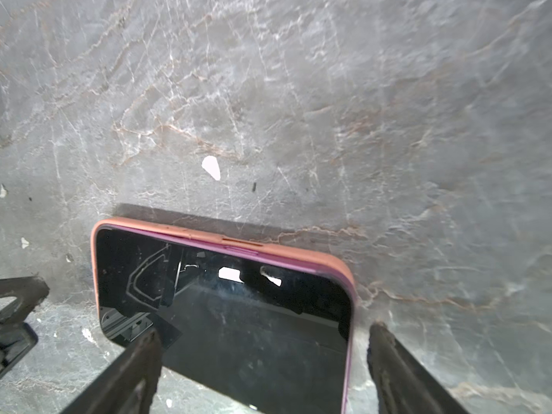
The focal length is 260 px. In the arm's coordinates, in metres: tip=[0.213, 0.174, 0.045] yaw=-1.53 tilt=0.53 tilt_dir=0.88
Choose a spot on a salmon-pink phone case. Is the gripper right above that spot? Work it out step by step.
Salmon-pink phone case: at (215, 237)
Where the gripper would land: (283, 307)
Offset right in the image ≈ -0.039 m
Offset up in the image ≈ 0.025 m
Image right, in the arm's axes = (cos(yaw), sin(yaw)) = (cos(-1.53), sin(-1.53)) = (0.041, -0.999)
Image up, in the arm's axes = (-sin(yaw), cos(yaw)) = (0.999, 0.041)
Move = offset right × image right + offset up × image up = -0.039 × (0.041, -0.999) + 0.025 × (0.999, 0.041) = (0.023, 0.040) m
New position = tip + move = (0.213, 0.174) + (0.023, 0.040) = (0.236, 0.214) m
Distance to move = √(0.023² + 0.040²) = 0.046 m
Lined up (within 0.02 m)? 0.046 ≥ 0.02, so no
